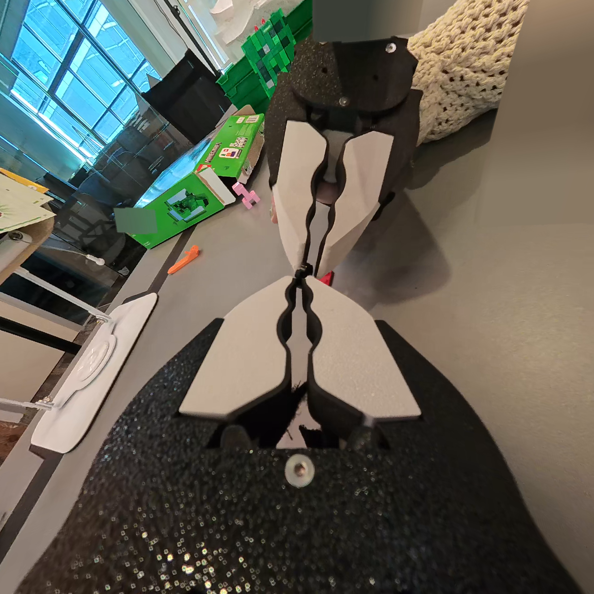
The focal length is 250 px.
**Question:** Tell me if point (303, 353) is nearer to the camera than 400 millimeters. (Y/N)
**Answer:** Y.

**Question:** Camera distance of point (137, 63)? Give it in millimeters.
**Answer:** Roughly 3580 millimeters.

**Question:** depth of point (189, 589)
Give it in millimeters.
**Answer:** Roughly 36 millimeters.

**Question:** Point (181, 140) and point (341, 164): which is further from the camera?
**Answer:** Point (181, 140).

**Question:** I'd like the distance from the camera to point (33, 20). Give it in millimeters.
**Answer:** Roughly 3319 millimeters.

